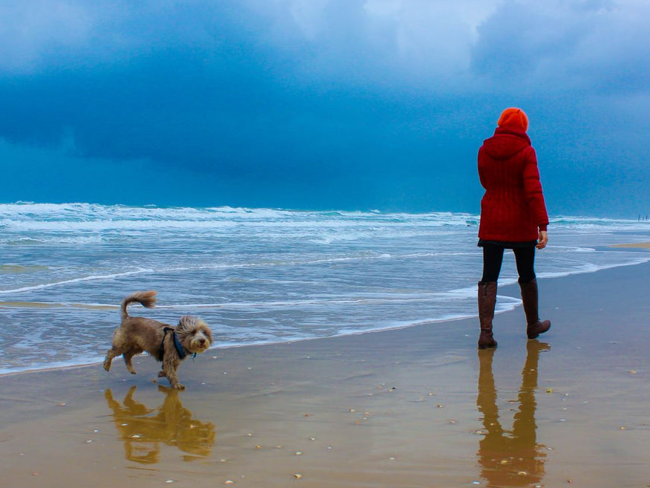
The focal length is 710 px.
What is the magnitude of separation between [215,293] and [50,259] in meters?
7.82

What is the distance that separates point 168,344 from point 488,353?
110 inches

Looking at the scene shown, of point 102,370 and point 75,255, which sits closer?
point 102,370

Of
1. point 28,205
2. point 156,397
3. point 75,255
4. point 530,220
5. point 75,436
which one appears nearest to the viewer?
point 75,436

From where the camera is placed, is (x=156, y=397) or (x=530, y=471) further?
(x=156, y=397)

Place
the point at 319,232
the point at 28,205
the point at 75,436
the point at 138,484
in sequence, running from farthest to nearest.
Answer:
the point at 28,205
the point at 319,232
the point at 75,436
the point at 138,484

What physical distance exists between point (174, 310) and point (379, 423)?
5.43m

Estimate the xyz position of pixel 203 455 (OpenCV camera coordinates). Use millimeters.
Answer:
(-624, 1092, 3651)

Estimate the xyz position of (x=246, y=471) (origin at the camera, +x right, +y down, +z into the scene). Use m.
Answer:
(-0.37, 1.09, 3.37)

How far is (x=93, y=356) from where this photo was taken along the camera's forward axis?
6.43 m

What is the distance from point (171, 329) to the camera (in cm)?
549

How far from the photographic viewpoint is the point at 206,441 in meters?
3.90

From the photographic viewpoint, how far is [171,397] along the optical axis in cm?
505

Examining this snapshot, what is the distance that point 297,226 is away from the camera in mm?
43327

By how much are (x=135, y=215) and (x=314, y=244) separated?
27.3 m

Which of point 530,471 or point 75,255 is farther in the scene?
point 75,255

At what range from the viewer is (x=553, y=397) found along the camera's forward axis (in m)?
4.66

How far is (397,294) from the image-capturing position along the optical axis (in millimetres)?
10771

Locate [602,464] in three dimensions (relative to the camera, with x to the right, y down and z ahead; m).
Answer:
(1.33, 1.06, 3.32)

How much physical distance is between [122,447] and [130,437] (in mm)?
196

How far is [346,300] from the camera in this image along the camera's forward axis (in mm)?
10059

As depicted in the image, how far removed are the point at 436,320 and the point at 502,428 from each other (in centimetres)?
431

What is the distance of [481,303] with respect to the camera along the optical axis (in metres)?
6.59
